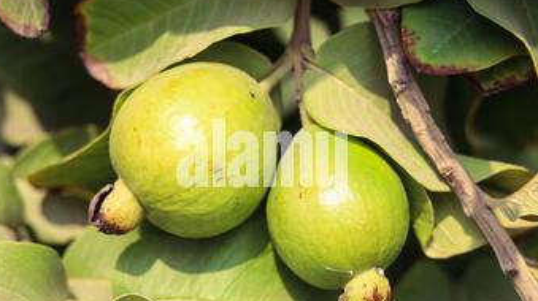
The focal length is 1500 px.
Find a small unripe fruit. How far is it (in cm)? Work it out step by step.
Pixel: (189, 152)
Opposite edges: (116, 232), (254, 80)
Size in pixels = √((254 - 116)² + (232 - 80)²) = 205 px
Actual size ≈ 7.4 cm
Distance from the camera = focal length × actual size / size in pixels = 1500 × 7.4 / 205 = 54.1 cm
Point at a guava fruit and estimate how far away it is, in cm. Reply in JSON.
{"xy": [340, 219], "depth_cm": 53.5}
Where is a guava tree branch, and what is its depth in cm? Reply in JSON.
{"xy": [480, 206], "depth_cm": 54.3}
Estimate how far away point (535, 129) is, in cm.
66.1
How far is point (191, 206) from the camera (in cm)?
54.0
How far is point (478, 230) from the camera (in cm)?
55.3
